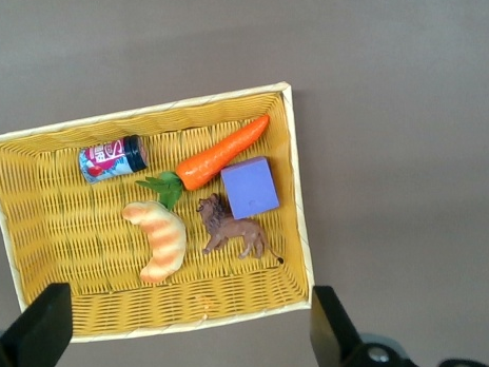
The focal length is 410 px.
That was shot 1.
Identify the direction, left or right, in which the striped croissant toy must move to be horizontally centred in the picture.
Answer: Right
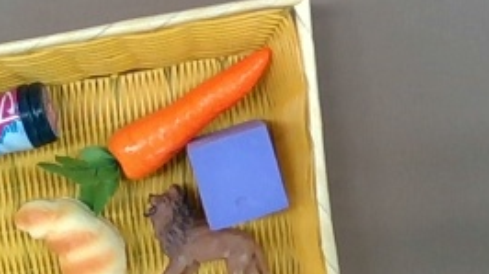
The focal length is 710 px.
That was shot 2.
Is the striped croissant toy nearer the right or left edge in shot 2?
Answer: Left
